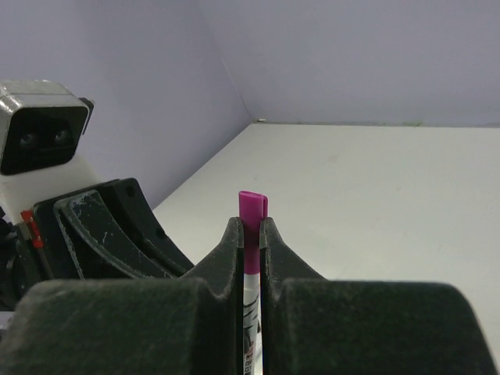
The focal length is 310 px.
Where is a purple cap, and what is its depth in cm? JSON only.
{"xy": [252, 203], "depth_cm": 13.9}
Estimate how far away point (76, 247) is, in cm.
15.7
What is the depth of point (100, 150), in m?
0.72
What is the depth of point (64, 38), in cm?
63.6
